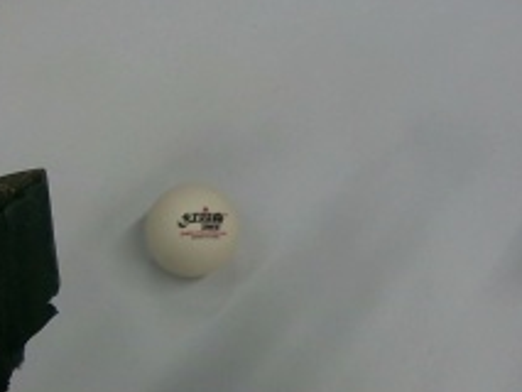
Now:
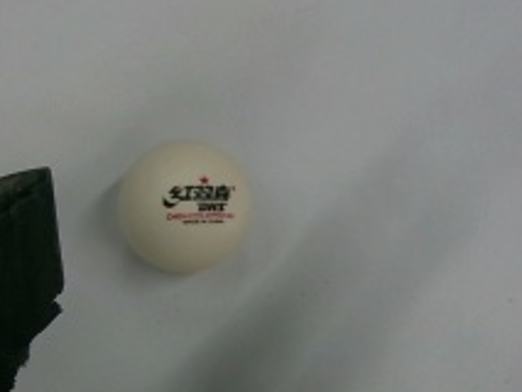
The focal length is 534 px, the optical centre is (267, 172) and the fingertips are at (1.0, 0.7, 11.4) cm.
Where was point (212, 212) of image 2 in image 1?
[211, 231]
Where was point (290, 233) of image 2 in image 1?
[273, 248]
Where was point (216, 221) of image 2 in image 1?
[214, 237]
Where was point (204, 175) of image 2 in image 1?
[205, 205]
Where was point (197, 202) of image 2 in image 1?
[201, 223]
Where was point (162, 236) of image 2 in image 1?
[177, 248]
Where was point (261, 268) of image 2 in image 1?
[249, 274]
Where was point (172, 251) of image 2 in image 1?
[184, 259]
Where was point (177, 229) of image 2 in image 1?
[187, 242]
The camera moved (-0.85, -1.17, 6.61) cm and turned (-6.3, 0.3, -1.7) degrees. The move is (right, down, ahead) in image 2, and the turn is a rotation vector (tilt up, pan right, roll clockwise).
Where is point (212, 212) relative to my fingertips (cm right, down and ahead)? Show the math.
Same point in image 1: (211, 231)
Lens distortion: small
With the camera's turn undone = (211, 231) rotated by (6.3, -0.3, 1.7) degrees = (208, 170)
Shift in y = 170 − 212 = -42 px
Pixels from centre = 170 − 172 = -2 px
Depth = (focal length × move down − pixels from centre × move ahead) / shift = (534 × (-1.17) − (-2) × 6.61) / (-42) = (-624.78 − (-13.22)) / (-42) = -611.56 / (-42) = 14.6 cm
Right of the camera = (x − centre x) × depth / focal length = (212 − 267) × 14.6 / 534 = -1.5 cm
Down from the camera = (y − centre y) × depth / focal length = (212 − 172) × 14.6 / 534 = 1.1 cm
From the fingertips = (right, down, depth) − fingertips = (-1.5, 1.1, 14.6) − (1.0, 0.7, 11.4) = (-2.5, 0.4, 3.2) cm
Between the fingers? no
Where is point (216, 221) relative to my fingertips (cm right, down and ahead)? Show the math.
Same point in image 1: (214, 237)
Lens distortion: small
With the camera's turn undone = (214, 237) rotated by (6.3, -0.3, 1.7) degrees = (211, 176)
Shift in y = 176 − 221 = -45 px
Pixels from centre = 176 − 172 = 4 px
Depth = (focal length × move down − pixels from centre × move ahead) / shift = (534 × (-1.17) − 4 × 6.61) / (-45) = (-624.78 − 26.44) / (-45) = -651.22 / (-45) = 14.5 cm
Right of the camera = (x − centre x) × depth / focal length = (216 − 267) × 14.5 / 534 = -1.4 cm
Down from the camera = (y − centre y) × depth / focal length = (221 − 172) × 14.5 / 534 = 1.3 cm
From the fingertips = (right, down, depth) − fingertips = (-1.4, 1.3, 14.5) − (1.0, 0.7, 11.4) = (-2.4, 0.6, 3.1) cm
Between the fingers? no
